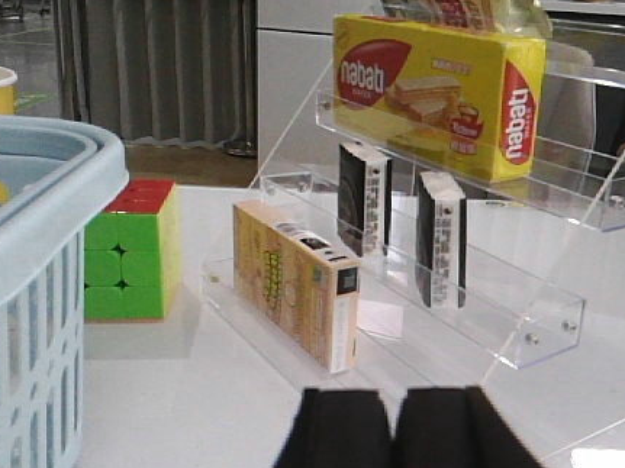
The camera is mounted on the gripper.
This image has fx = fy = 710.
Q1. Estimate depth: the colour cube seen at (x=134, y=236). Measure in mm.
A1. Estimated at 541 mm.

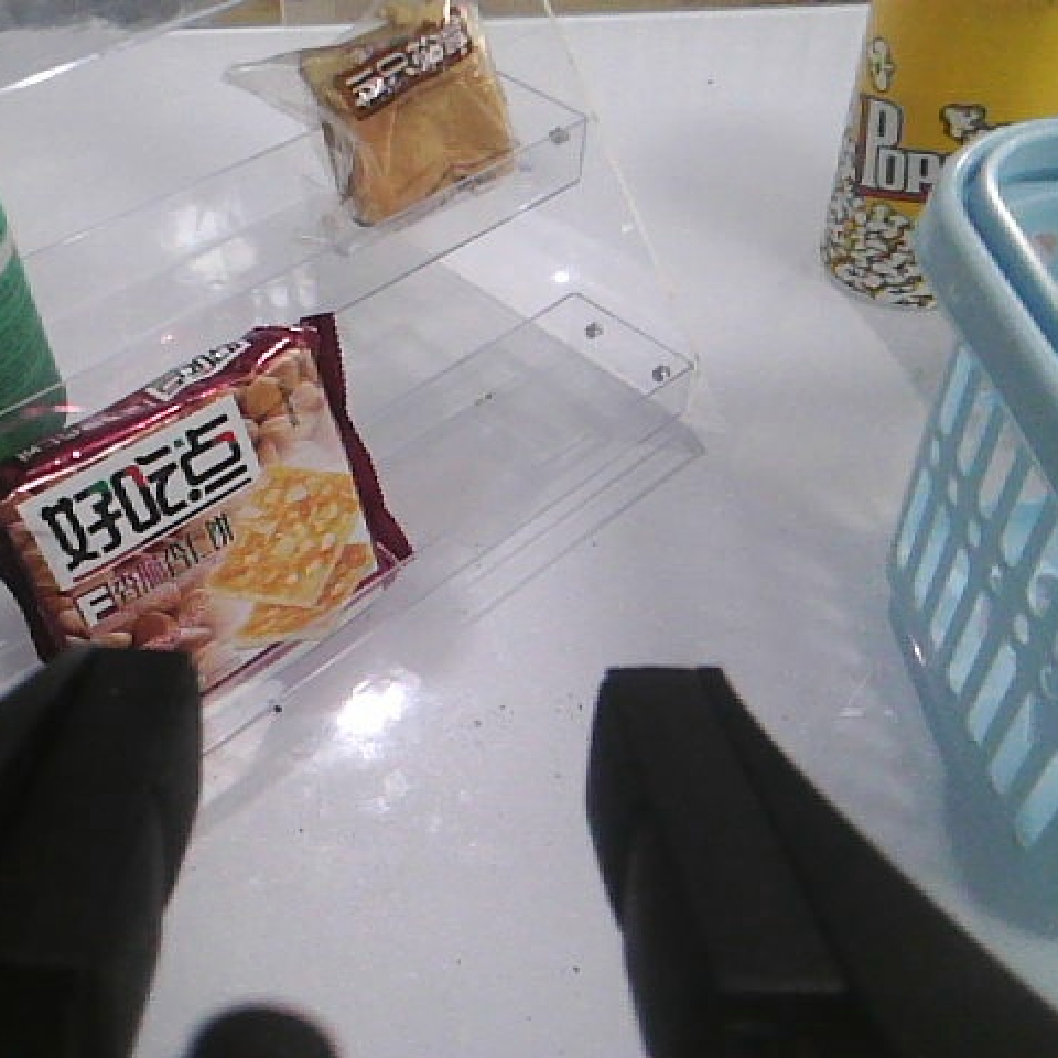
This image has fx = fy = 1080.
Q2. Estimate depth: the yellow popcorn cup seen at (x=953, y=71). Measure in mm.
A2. Estimated at 483 mm.

